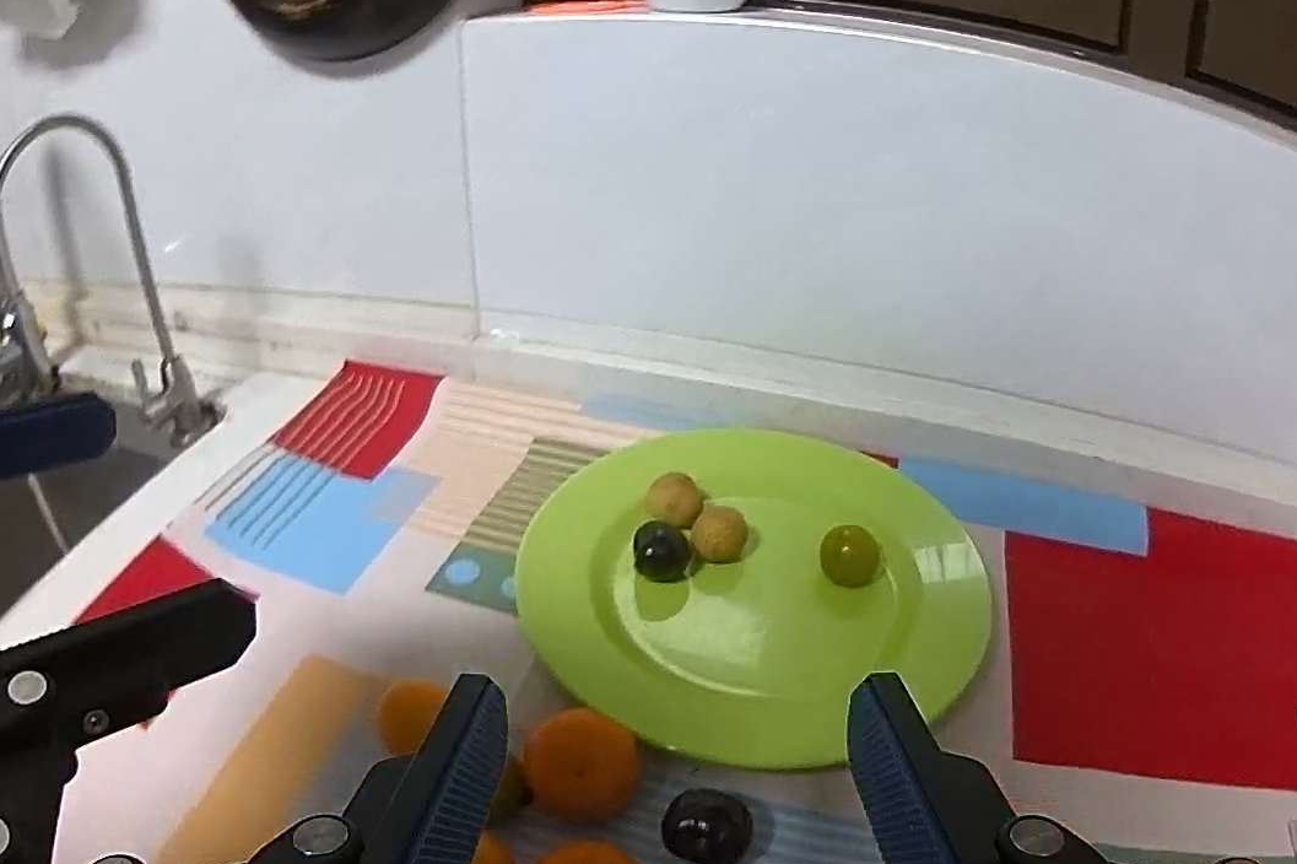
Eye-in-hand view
For a 0.42 metres opening, is the green plate narrow enough? (Y/N) Y
Guess how far the dark plum is from the lens. 0.234 metres
Please compute the straight-line distance between the dark plum seen at (708, 826) and the green plate seen at (924, 636). 0.138 metres
